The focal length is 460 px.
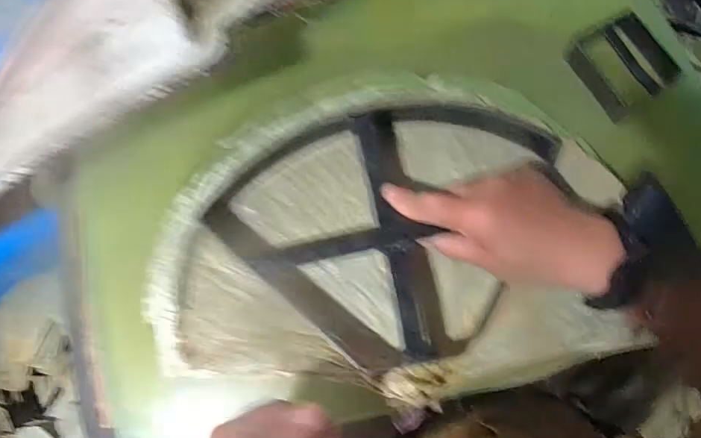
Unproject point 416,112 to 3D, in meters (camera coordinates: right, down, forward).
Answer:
(0.061, -0.095, 0.400)

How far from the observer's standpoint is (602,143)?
37.8cm

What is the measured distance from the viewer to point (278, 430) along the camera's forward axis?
253 millimetres

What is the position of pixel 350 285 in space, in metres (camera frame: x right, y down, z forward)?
(0.000, 0.053, 0.363)

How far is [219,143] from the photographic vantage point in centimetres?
42.1

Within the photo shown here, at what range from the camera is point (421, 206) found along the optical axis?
32.2cm

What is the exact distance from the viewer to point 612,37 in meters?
0.381

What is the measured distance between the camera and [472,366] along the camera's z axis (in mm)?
337

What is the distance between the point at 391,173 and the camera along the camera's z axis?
386mm

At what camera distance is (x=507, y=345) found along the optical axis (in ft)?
1.105

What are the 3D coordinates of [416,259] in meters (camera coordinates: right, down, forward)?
(0.053, 0.031, 0.360)

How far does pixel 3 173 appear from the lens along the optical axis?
35.4cm
